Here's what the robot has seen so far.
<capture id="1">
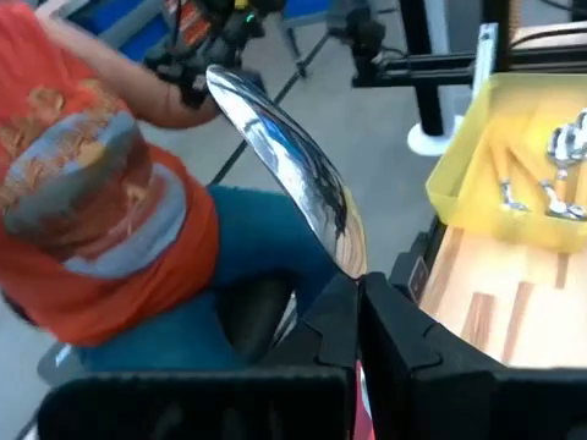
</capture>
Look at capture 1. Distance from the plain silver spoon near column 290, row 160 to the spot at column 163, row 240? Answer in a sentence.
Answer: My estimate is 26.0 inches.
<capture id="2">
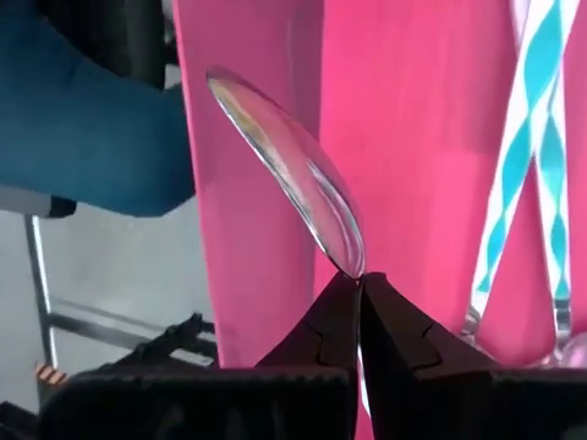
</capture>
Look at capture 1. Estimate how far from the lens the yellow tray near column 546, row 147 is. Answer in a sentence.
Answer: The yellow tray near column 546, row 147 sits about 21.0 inches away.
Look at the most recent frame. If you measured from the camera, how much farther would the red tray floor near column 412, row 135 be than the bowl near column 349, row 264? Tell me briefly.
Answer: 2.7 inches.
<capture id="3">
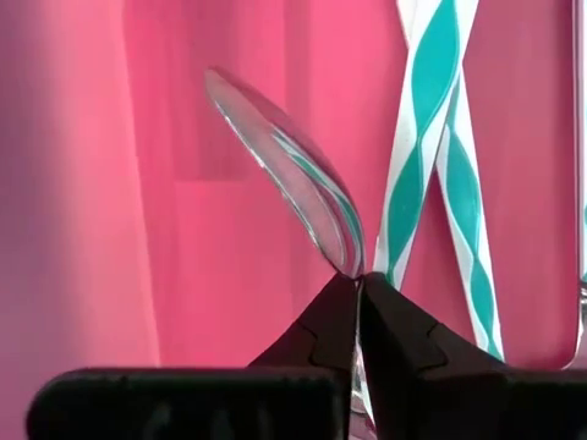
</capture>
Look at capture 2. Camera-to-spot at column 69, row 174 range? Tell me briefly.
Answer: Somewhere near 18.0 inches.
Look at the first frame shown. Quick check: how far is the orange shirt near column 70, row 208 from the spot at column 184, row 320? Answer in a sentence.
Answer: It comes to 11.0 inches.
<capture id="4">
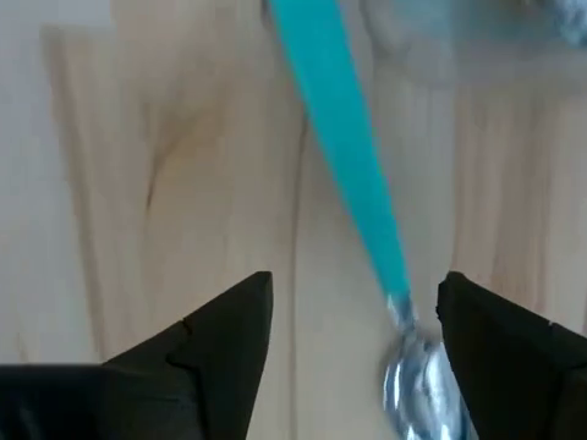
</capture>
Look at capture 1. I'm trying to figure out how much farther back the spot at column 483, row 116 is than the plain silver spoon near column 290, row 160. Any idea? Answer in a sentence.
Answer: The spot at column 483, row 116 is 19.0 inches farther back.
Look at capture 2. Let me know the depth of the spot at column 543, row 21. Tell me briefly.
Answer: Estimated at 5.1 inches.
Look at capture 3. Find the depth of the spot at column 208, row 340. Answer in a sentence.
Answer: It's about 6.1 inches away.
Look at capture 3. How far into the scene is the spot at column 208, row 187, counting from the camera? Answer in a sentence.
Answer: The spot at column 208, row 187 sits about 5.7 inches away.
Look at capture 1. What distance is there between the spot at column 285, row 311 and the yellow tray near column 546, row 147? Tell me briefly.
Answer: ~24.6 inches
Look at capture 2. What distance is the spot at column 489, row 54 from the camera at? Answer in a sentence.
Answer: The depth is 5.9 inches.
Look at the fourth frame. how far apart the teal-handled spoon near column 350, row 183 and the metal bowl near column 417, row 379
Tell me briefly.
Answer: 3.1 inches
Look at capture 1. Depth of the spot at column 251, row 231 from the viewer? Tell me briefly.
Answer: Approximately 32.8 inches.
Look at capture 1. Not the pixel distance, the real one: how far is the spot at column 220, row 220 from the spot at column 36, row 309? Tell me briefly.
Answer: approx 13.8 inches
